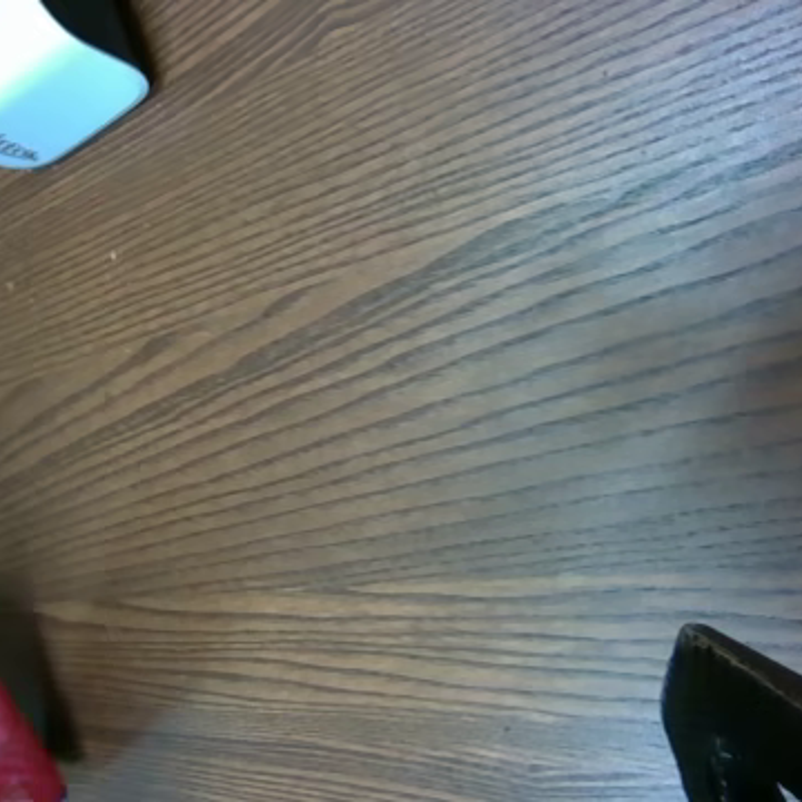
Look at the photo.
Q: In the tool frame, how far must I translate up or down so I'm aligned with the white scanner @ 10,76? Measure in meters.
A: Move the gripper 0.069 meters up.
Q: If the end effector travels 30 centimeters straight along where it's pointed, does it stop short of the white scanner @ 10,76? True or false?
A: False.
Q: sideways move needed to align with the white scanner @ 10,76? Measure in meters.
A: My estimate is 0.111 meters to the left.
